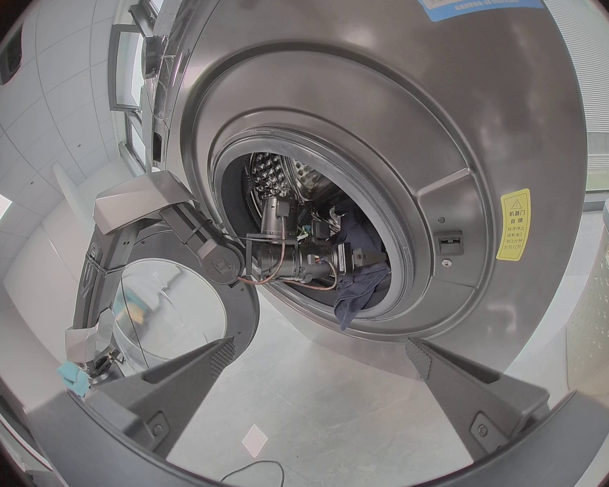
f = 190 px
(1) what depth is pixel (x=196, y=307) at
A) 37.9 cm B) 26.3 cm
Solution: A)
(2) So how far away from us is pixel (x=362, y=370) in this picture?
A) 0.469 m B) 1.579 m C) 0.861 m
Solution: A)
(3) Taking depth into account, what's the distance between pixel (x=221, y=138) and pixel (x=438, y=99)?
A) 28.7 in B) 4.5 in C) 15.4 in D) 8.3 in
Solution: D)
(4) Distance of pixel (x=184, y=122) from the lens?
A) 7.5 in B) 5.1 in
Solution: A)
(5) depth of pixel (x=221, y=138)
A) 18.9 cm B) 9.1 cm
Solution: A)
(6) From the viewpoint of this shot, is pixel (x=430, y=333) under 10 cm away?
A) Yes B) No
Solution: B)
